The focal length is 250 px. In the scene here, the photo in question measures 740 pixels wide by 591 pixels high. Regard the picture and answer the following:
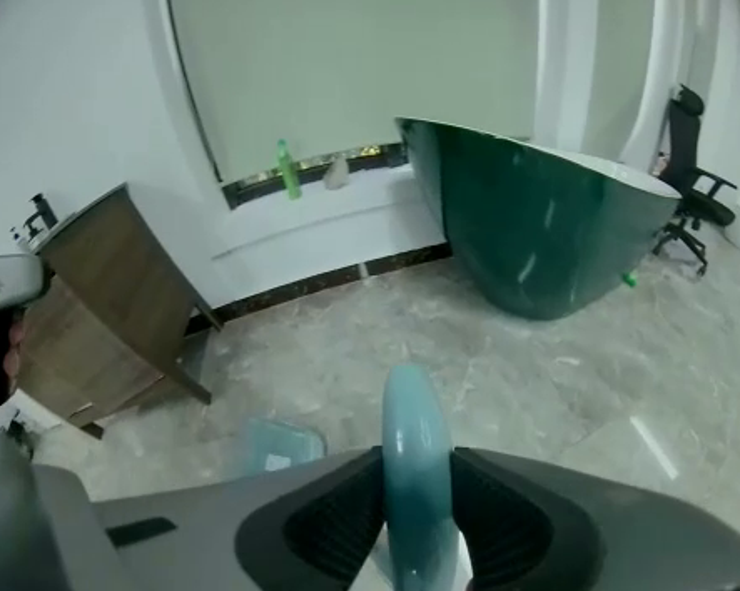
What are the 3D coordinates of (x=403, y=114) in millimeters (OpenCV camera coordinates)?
(116, -803, 1011)

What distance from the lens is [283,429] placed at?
2.308 ft

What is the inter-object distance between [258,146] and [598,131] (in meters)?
1.941

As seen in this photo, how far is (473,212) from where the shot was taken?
61.1 centimetres

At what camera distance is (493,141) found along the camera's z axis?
16.04 inches

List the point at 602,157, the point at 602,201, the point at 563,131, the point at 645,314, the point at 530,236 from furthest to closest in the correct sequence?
the point at 602,157 > the point at 563,131 > the point at 645,314 > the point at 530,236 > the point at 602,201

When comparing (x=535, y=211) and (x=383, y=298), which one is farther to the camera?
(x=383, y=298)

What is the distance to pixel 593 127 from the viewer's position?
3.553ft

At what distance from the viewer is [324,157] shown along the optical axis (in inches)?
47.61

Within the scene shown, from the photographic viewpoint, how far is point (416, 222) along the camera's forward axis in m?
1.152

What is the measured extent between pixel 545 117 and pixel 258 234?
1.496 metres

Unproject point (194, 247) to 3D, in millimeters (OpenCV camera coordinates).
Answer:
(-734, -211, 994)

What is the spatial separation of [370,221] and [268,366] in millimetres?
734

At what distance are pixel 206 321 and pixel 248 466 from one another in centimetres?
81.5

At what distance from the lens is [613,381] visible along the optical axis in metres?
0.585

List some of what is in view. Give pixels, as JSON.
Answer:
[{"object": "rounded teal plastic handle", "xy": [416, 404]}]

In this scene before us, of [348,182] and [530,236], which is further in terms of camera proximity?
[348,182]

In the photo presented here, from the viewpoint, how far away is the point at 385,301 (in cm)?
112.2
